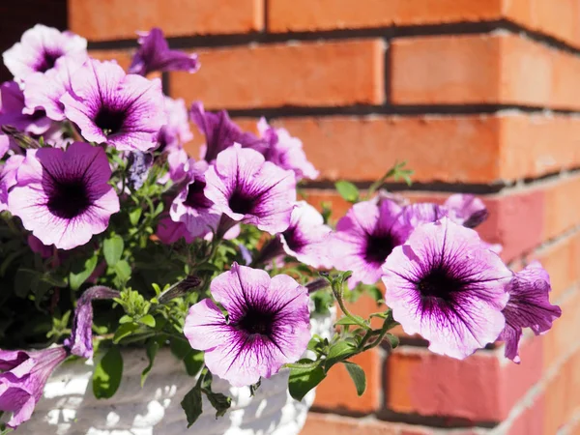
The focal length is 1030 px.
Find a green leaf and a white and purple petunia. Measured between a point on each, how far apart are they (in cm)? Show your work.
Green leaf: at (107, 374), depth: about 61.7 cm
White and purple petunia: at (448, 288), depth: about 57.8 cm
Offset across the image: about 20.5 cm
Depth offset = 61.7 - 57.8 = 3.9 cm
Straight-line distance = sqrt(offset across the image^2 + depth offset^2) = sqrt(20.5^2 + 3.9^2) = 20.9 cm
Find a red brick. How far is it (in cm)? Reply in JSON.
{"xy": [287, 75], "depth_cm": 95.8}
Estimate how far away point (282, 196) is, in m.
0.620
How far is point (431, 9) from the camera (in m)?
0.897
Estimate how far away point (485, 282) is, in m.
0.567
